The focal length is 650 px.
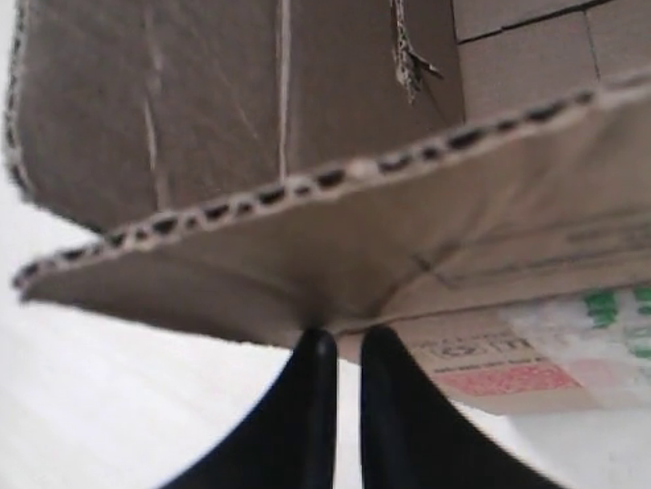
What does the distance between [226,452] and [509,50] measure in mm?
298

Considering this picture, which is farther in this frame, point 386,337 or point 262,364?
point 262,364

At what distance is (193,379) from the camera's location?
0.374 meters

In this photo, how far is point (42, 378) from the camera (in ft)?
1.406

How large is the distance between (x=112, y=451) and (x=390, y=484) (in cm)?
34.8

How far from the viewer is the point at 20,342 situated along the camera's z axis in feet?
1.477

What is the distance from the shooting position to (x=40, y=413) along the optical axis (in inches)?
16.52

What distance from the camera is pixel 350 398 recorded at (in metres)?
0.334

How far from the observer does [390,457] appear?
77 millimetres

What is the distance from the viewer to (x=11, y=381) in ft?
1.449

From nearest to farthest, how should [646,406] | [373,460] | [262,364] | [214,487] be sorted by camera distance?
[214,487] → [373,460] → [646,406] → [262,364]

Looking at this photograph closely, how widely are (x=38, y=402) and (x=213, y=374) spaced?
0.444 ft

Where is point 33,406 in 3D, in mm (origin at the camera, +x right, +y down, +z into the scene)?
(-188, 104, 424)

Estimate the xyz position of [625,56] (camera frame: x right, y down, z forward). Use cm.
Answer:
(13.8, -8.6, 30.0)

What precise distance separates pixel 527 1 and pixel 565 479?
226 mm

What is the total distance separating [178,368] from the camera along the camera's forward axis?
38.1 centimetres

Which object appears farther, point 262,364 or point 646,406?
point 262,364

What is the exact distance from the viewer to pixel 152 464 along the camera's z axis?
0.368 meters

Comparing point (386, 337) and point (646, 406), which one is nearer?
point (386, 337)

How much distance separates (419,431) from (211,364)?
0.304 metres

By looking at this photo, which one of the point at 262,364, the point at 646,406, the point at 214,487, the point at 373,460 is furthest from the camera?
the point at 262,364

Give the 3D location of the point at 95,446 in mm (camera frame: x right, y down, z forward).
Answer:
(-136, 119, 390)
